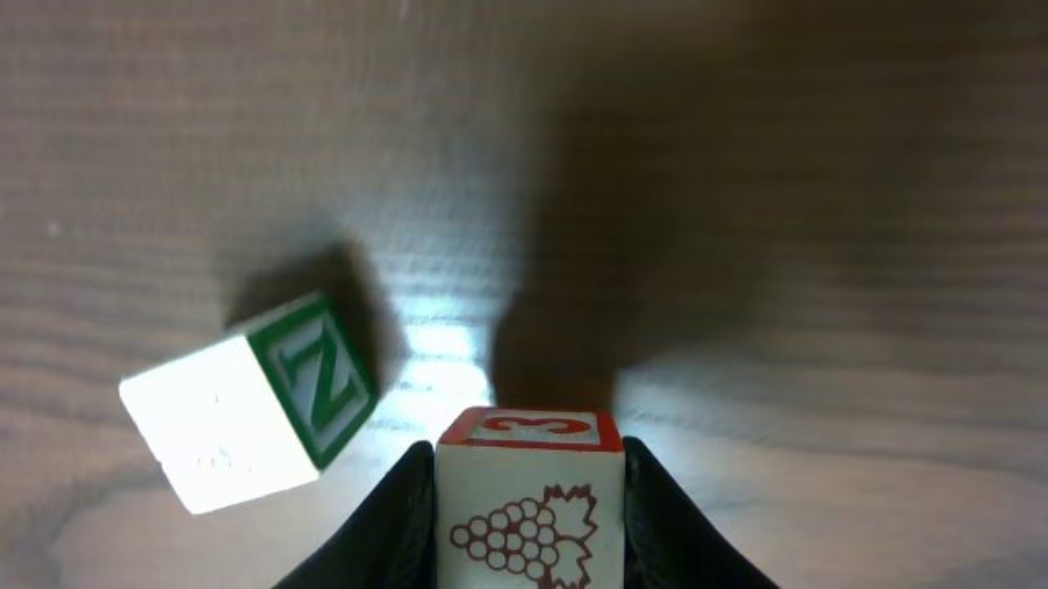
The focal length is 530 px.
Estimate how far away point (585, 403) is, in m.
0.117
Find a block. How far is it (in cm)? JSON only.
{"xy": [529, 532], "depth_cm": 8.2}
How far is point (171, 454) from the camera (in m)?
0.099
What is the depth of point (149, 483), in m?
0.140
